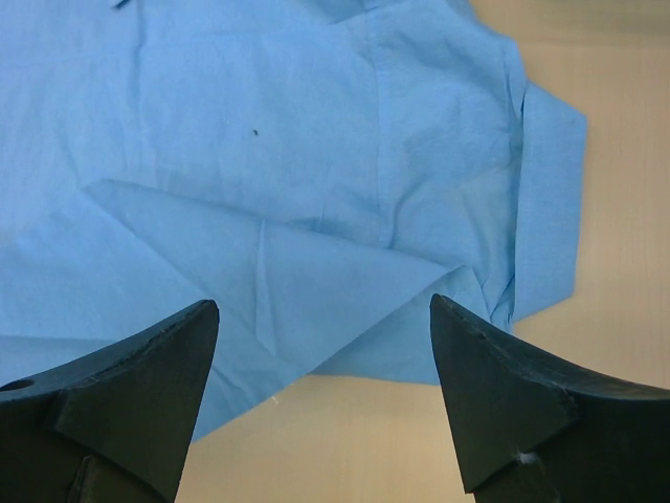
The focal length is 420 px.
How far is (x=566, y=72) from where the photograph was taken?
0.929ft

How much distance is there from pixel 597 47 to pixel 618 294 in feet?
0.56

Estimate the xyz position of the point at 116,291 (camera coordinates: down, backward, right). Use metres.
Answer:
(0.028, -0.306, -0.164)

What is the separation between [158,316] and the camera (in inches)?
11.88

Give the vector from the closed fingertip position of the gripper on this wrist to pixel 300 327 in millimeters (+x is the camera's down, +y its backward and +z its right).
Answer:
(31, -137, -20)

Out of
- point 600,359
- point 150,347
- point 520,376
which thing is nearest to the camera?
point 520,376

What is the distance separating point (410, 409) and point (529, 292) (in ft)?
0.37

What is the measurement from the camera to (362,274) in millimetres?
285

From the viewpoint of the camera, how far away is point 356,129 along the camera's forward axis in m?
0.30

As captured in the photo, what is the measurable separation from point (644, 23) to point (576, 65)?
0.05 m

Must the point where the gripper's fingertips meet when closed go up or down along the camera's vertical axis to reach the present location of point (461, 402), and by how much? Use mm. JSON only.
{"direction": "down", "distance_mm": 21}

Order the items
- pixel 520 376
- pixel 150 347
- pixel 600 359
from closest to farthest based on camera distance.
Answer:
pixel 520 376, pixel 150 347, pixel 600 359

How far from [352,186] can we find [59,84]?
271 mm

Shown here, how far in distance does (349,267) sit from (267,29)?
196 mm

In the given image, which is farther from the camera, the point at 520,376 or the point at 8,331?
the point at 8,331

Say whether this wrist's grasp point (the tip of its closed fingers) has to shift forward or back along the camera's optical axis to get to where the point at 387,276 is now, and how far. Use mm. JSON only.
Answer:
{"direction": "forward", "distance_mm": 133}

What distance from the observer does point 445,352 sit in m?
0.13

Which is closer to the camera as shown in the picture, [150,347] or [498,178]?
[150,347]

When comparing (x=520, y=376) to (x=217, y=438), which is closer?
(x=520, y=376)

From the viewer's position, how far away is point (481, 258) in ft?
0.90

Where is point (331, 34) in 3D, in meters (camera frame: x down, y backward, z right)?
(-0.165, -0.309, -0.004)

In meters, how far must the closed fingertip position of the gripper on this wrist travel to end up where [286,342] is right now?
0.15

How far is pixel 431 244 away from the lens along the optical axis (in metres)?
0.28

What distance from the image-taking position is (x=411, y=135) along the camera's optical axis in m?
0.29

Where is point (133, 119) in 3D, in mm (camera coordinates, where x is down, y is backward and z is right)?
(-109, -333, -165)

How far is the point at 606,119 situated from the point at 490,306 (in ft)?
0.49

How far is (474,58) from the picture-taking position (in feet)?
0.89
